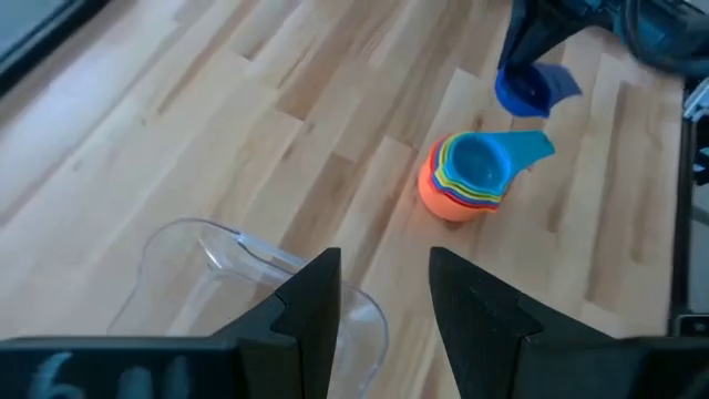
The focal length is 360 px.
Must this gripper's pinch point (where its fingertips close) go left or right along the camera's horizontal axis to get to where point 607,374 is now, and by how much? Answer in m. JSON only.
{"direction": "right", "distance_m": 0.019}

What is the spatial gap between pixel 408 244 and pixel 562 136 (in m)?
0.26

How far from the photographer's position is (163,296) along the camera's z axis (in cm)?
31.8

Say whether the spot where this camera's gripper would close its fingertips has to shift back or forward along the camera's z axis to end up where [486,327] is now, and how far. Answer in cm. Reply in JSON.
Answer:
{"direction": "back", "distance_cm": 3.9}

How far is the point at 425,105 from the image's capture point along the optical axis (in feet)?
1.45

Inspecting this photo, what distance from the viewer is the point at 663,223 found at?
0.43m

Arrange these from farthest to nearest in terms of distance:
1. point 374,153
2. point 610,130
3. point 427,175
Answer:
point 610,130 > point 374,153 > point 427,175

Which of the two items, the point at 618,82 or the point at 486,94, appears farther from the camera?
the point at 618,82

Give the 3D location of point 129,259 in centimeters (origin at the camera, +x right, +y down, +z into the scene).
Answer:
(-20.8, 5.2, 32.5)

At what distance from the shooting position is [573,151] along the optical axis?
44.9 cm

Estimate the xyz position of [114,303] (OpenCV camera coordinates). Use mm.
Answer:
(-211, 88, 310)

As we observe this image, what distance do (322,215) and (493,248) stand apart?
0.18 metres

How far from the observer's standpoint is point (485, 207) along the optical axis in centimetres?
33.7

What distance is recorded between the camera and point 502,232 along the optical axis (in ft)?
1.29

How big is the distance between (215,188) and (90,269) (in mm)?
128

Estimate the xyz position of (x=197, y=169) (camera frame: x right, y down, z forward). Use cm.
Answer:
(-16.3, -3.4, 36.7)

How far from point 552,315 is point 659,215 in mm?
495

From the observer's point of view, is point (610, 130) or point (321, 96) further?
point (610, 130)

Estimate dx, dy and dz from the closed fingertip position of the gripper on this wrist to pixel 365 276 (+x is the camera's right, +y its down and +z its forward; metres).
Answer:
(-0.002, 0.053, 0.242)

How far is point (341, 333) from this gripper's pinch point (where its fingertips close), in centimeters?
24.3

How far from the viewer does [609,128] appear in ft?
1.55

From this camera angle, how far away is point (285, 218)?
0.36 m

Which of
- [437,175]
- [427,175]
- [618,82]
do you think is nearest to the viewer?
[437,175]

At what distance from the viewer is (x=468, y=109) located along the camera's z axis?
448 millimetres

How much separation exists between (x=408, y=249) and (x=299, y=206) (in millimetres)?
120

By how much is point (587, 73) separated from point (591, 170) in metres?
0.16

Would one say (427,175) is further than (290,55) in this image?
No
